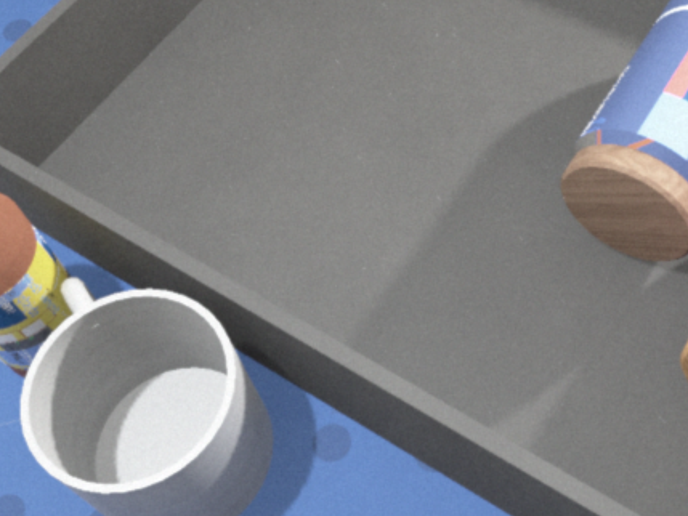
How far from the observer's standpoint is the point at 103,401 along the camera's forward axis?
481 millimetres

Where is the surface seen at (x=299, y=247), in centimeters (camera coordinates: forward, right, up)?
(52.6, -2.4, 0.6)

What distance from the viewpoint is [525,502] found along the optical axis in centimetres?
41.4

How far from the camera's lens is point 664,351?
1.544 ft

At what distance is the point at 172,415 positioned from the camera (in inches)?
19.21

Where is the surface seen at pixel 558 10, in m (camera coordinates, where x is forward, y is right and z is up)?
(0.585, 0.132, 0.152)

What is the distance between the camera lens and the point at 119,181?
562 mm

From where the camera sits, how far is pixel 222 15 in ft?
2.021

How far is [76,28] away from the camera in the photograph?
54.5 centimetres

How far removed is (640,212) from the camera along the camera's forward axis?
0.455m

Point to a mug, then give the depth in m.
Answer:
(148, 414), 0.490 m
